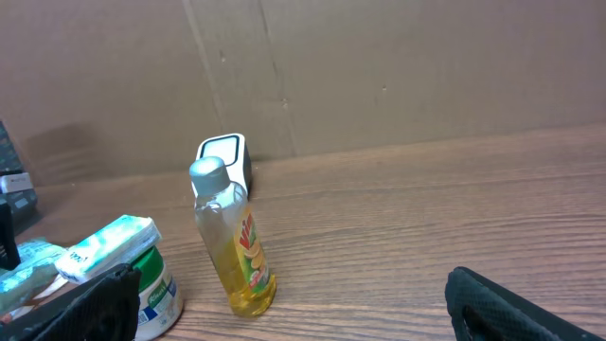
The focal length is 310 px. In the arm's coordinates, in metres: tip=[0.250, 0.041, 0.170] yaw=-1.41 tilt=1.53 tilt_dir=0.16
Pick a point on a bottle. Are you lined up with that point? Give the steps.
Bottle: at (223, 217)
Going straight down, the gripper lands: below the picture
Gap right in the picture ≈ -0.080 m
Gap up in the picture ≈ 0.147 m
Picture right, in the arm's axes = (cos(yaw), sin(yaw)) = (cos(-1.41), sin(-1.41)) = (0.160, -0.987)
Picture up, in the arm's axes = (-sin(yaw), cos(yaw)) = (0.987, 0.160)
Move = gap right × picture right + gap up × picture up = -0.080 × (0.160, -0.987) + 0.147 × (0.987, 0.160) = (0.132, 0.102) m
Target = tip + move = (0.250, 0.041) + (0.132, 0.102) = (0.382, 0.143) m
Length of the move = √(0.132² + 0.102²) = 0.167 m
Lined up (within 0.02 m)? 0.167 ≥ 0.02, so no
